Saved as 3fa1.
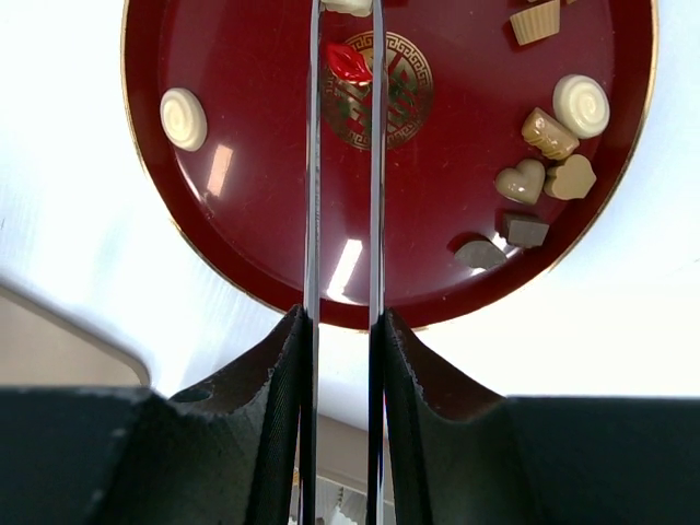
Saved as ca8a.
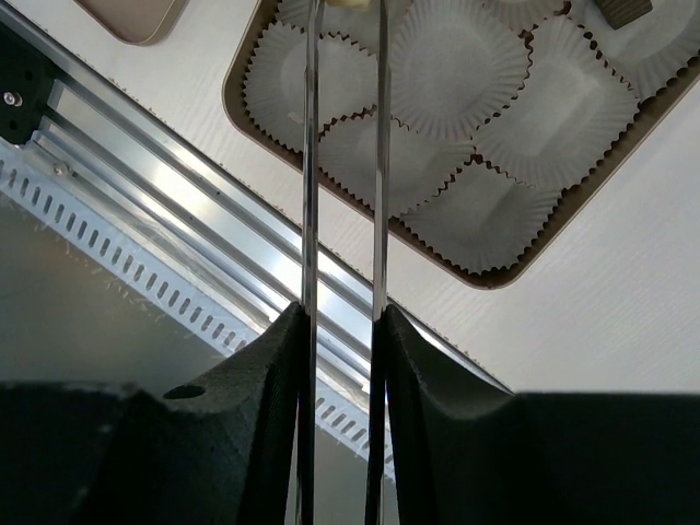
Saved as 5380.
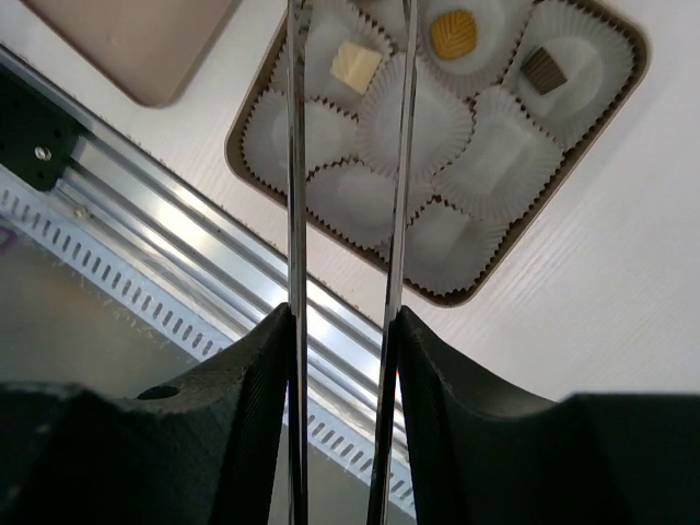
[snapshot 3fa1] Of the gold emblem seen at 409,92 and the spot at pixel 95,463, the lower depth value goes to the spot at pixel 95,463.
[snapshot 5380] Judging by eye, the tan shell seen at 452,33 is 10.1 in from the camera.
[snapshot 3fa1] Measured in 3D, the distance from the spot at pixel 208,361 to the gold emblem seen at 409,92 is 9.4 in.
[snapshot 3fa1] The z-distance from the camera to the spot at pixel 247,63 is 10.4 in.
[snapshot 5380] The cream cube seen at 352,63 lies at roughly 10.5 in from the camera.
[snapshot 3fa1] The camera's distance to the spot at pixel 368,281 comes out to 11.5 in.
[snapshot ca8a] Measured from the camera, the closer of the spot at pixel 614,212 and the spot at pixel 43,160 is the spot at pixel 614,212.
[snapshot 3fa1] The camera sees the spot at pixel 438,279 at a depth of 11.3 in.
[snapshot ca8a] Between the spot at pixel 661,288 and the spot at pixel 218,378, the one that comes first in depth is the spot at pixel 218,378.
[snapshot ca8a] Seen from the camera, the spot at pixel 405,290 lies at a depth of 11.8 in.
